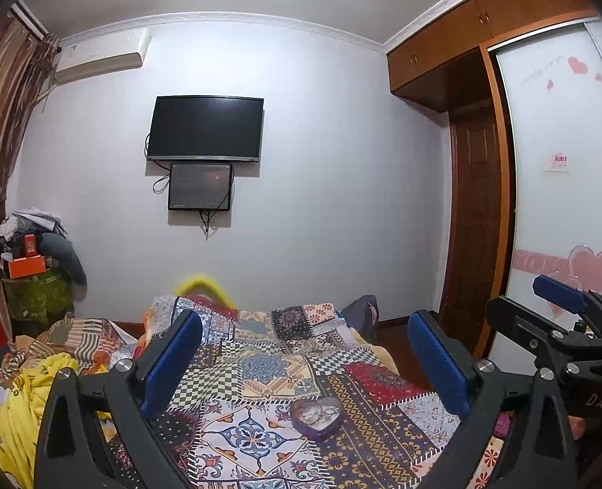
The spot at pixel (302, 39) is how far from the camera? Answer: Approx. 152.6 centimeters
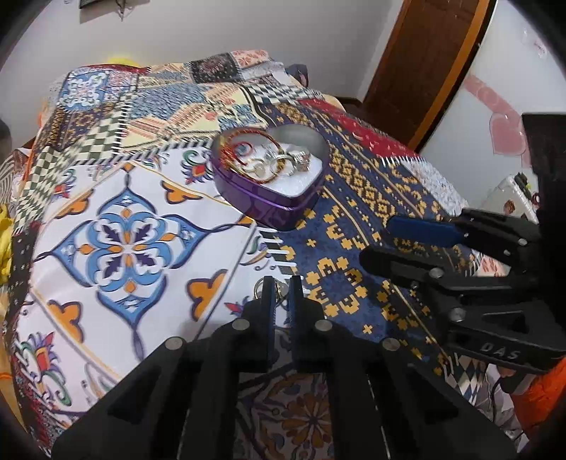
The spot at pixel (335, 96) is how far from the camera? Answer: Approx. 176.6 centimeters
